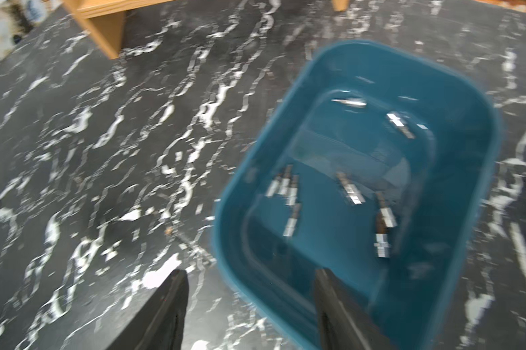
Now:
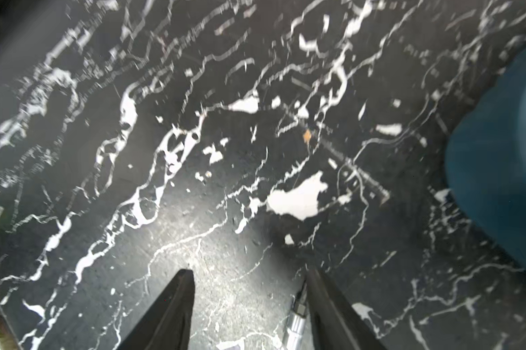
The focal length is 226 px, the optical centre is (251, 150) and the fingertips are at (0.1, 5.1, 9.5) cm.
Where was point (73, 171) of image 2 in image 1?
[8, 286]
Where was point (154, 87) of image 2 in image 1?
[71, 212]
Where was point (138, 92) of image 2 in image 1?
[59, 217]
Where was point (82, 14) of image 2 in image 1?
[23, 167]
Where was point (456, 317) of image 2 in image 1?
[254, 334]
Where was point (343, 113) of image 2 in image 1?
[189, 211]
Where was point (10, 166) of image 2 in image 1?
out of view
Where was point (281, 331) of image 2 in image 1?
out of view
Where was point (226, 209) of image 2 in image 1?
[116, 293]
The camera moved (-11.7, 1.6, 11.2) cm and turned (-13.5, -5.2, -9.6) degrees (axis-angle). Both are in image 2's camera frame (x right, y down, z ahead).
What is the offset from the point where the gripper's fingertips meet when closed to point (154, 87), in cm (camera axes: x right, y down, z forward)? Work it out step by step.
Match in image 1: (71, 212)
Lens distortion: small
With the camera's turn undone = (71, 212) rotated by (13.5, 5.2, 9.6) degrees = (103, 129)
Shift in x = 103 - 154 = -51 px
Pixels from centre = 103 - 251 = -148 px
Depth = (focal length · move right - pixels from centre · move ahead) / shift = (226 · (-11.7) - (-148) · 11.2) / (-51) = (-2644.2 - (-1657.6)) / (-51) = -986.6 / (-51) = 19.3 cm
Right of the camera ≈ -8.2 cm
Down from the camera ≈ -5.0 cm
From the fingertips = (right, down, depth) - fingertips = (-8.2, -5.0, 19.3) - (0.1, 5.1, 9.5) = (-8.3, -10.1, 9.8) cm
Is that point where the fingertips would close? no
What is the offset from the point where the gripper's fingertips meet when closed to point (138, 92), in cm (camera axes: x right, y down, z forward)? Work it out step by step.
Match in image 1: (59, 217)
Lens distortion: small
With the camera's turn undone = (59, 217) rotated by (13.5, 5.2, 9.6) degrees = (92, 132)
Shift in x = 92 - 138 = -46 px
Pixels from centre = 92 - 251 = -159 px
Depth = (focal length · move right - pixels from centre · move ahead) / shift = (226 · (-11.7) - (-159) · 11.2) / (-46) = (-2644.2 - (-1780.8)) / (-46) = -863.4 / (-46) = 18.8 cm
Right of the camera ≈ -9.5 cm
Down from the camera ≈ -4.5 cm
From the fingertips = (right, down, depth) - fingertips = (-9.5, -4.5, 18.8) - (0.1, 5.1, 9.5) = (-9.6, -9.6, 9.3) cm
Is that point where the fingertips would close? no
